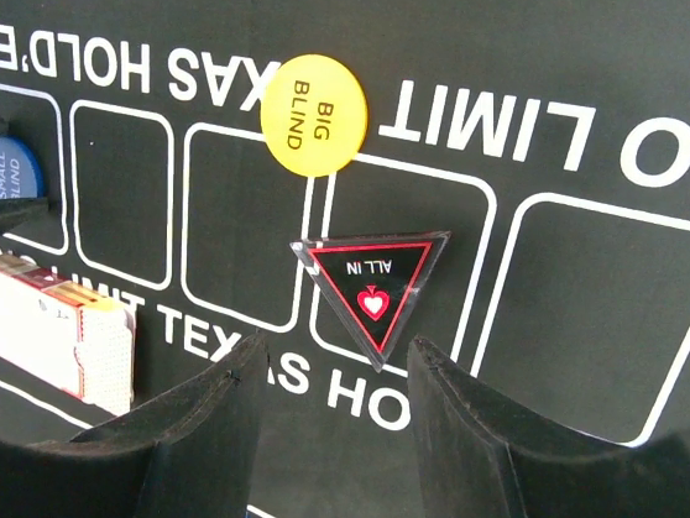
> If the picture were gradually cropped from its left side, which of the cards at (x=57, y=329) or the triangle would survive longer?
the triangle
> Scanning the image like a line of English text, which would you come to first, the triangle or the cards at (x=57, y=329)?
the cards
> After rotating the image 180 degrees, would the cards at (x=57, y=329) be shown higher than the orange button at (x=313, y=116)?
yes
